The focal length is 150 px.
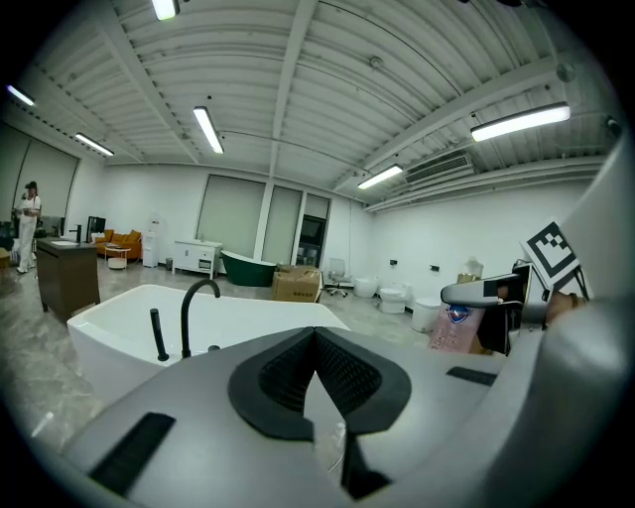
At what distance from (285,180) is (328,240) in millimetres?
2084

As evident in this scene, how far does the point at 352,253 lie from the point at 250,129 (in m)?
3.976

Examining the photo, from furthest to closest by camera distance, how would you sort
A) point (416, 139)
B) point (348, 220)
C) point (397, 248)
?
point (348, 220), point (397, 248), point (416, 139)

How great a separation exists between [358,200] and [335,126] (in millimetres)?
2841

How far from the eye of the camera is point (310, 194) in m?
4.113

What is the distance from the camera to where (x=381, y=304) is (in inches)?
114.11

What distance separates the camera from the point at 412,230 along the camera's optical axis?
10.340ft

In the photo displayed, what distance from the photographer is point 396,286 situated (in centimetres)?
302.8

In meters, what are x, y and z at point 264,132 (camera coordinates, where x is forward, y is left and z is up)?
(2.106, 0.831, 2.182)

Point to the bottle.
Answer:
(457, 328)

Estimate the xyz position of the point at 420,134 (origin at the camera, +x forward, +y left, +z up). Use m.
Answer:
(1.344, -1.388, 1.574)

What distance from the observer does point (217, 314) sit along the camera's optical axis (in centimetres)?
94.3

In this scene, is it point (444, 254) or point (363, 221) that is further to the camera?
point (363, 221)

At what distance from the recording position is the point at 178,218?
301.4 centimetres

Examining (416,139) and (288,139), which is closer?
(416,139)

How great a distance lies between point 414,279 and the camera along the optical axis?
2953 mm

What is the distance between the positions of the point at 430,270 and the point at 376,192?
8.167ft

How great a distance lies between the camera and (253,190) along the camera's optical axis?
3616mm

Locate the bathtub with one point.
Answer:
[118,318]

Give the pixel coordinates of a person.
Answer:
[30, 223]
